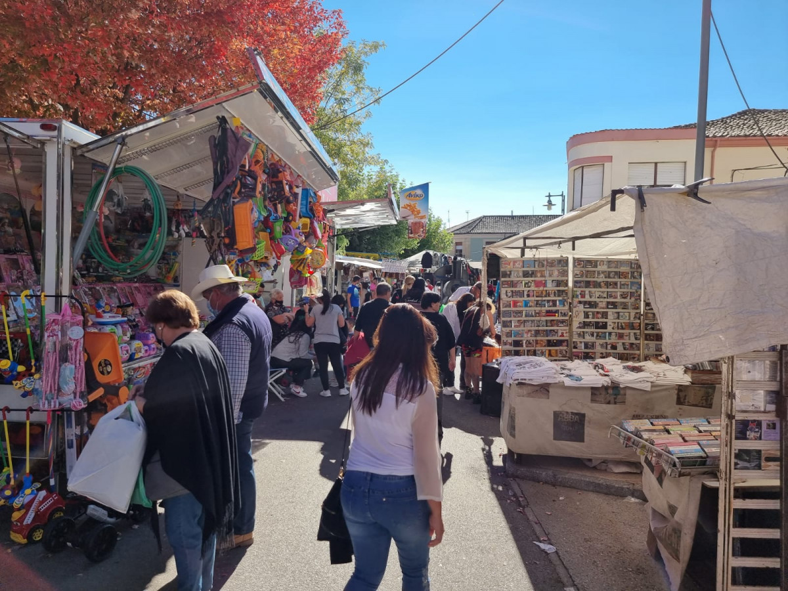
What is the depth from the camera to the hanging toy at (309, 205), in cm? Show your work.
Edges: (309, 188), (306, 217)
Real size across the line of sight ≈ 37.5 cm
Apparent size = √((309 − 306)² + (217 − 188)²) = 29 px
Focal length ≈ 530 px
Depth = focal length × real size ÷ apparent size = 530 × 37.5 ÷ 29 = 685.3 cm
